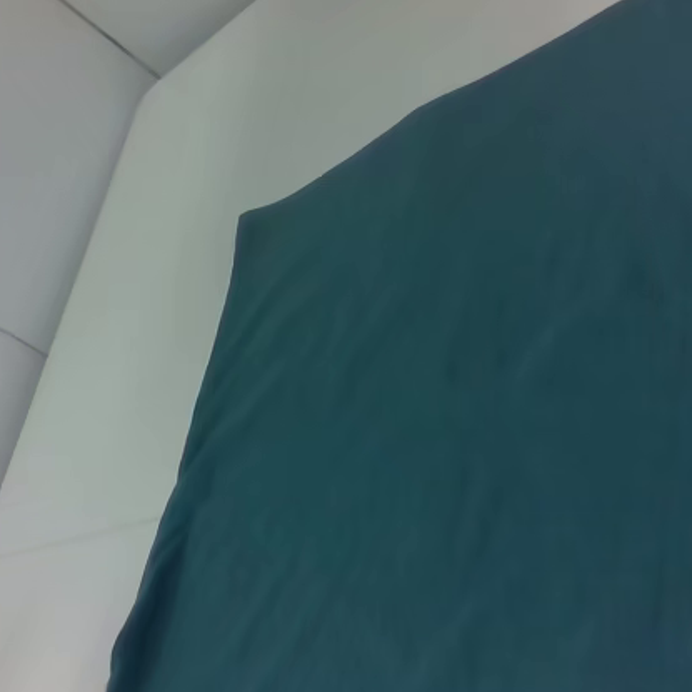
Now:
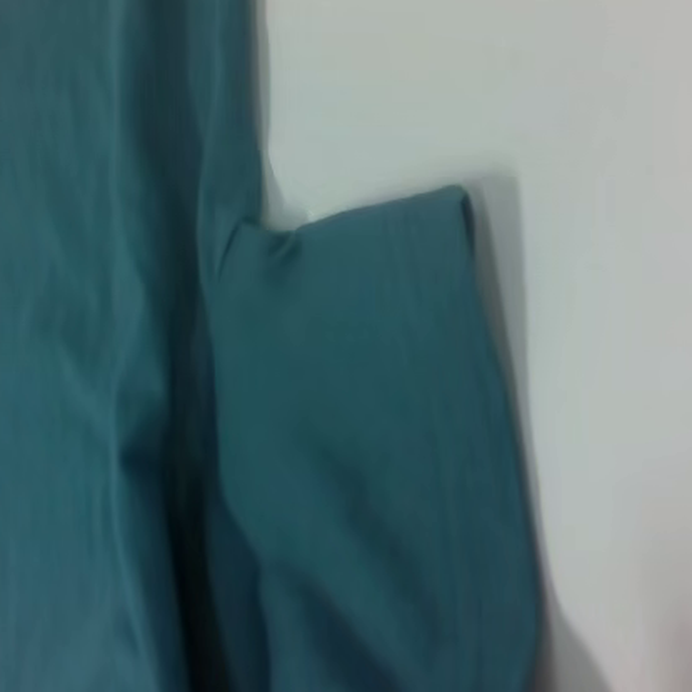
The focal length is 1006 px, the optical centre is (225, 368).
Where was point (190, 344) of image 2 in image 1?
out of view
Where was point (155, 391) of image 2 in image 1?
out of view
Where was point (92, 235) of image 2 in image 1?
out of view
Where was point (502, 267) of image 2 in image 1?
out of view
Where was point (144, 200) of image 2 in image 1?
out of view
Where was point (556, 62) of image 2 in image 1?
out of view
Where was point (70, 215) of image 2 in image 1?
out of view
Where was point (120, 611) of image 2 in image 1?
out of view
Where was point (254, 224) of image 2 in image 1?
out of view
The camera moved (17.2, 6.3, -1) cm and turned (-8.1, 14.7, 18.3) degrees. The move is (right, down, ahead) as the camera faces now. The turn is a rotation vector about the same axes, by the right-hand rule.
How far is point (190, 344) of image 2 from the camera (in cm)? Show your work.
Same point in image 1: out of view, so can't triangulate
Estimated depth ≈ 30.6 cm
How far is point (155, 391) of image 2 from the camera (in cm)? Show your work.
Same point in image 1: out of view, so can't triangulate
Estimated depth ≈ 30.0 cm
